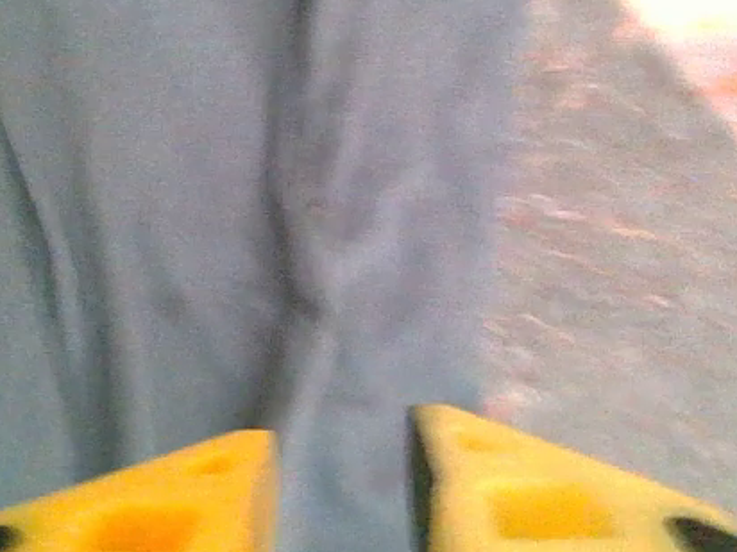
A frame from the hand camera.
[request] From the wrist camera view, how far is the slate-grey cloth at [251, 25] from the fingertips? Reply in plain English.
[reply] From the fingertips, the distance to the slate-grey cloth at [251, 25] comes to 0.175 m.
